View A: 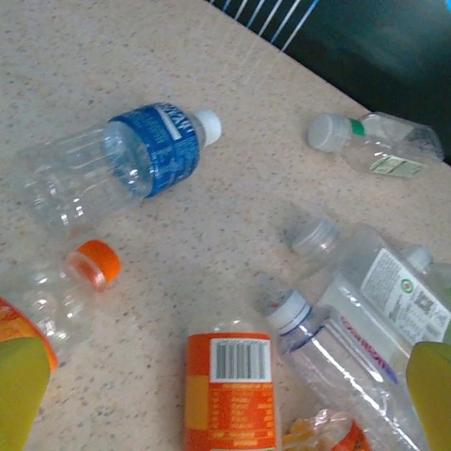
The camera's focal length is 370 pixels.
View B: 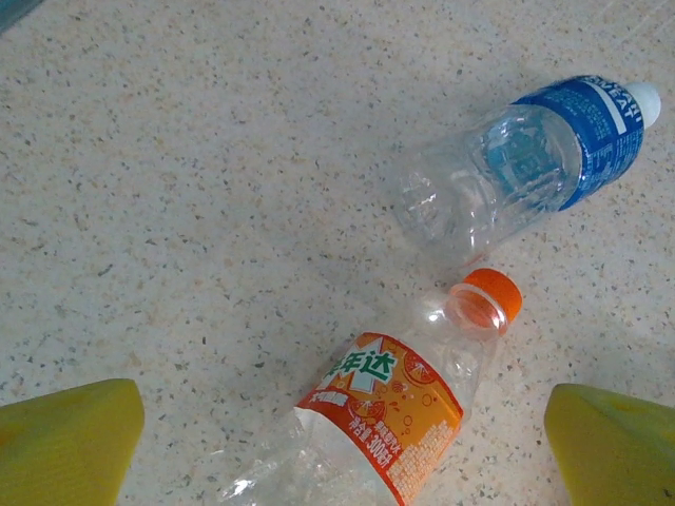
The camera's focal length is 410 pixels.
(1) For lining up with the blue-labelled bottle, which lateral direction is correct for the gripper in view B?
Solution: Right.
